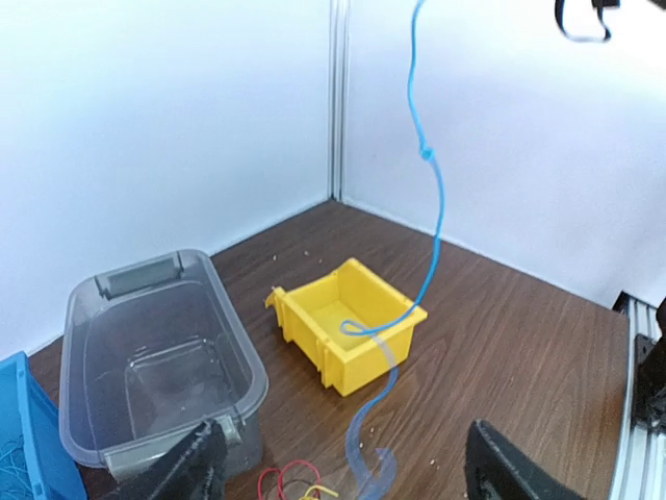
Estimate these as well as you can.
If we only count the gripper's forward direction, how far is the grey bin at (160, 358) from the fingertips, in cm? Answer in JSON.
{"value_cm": 25.1}
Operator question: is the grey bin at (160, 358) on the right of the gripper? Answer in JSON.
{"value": false}
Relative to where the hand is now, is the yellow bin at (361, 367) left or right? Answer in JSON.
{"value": "right"}
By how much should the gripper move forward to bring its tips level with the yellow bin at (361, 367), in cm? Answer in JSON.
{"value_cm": 22.2}
